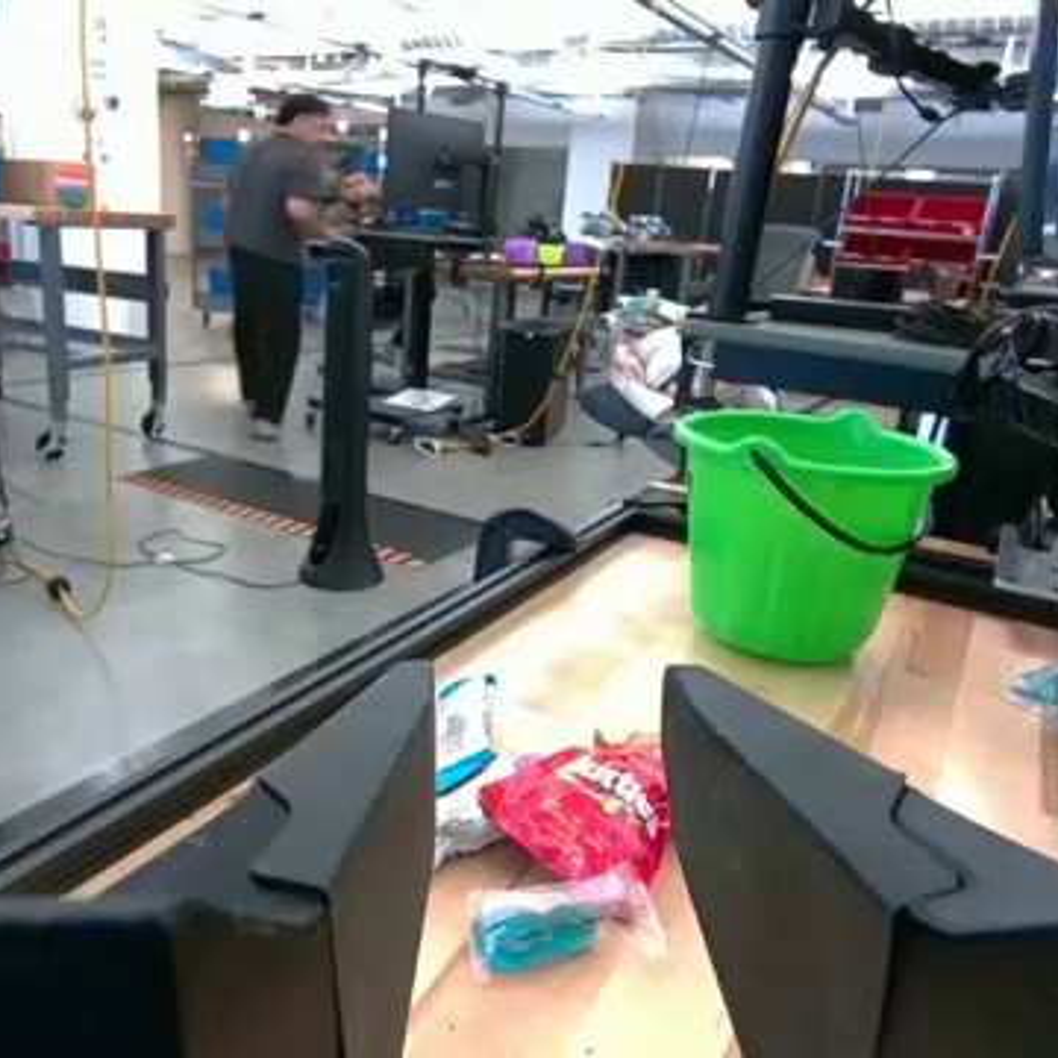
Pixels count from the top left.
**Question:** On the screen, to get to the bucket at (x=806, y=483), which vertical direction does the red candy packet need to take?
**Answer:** up

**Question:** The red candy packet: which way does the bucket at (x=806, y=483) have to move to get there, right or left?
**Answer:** left

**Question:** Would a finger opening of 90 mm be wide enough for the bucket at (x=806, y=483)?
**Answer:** No.

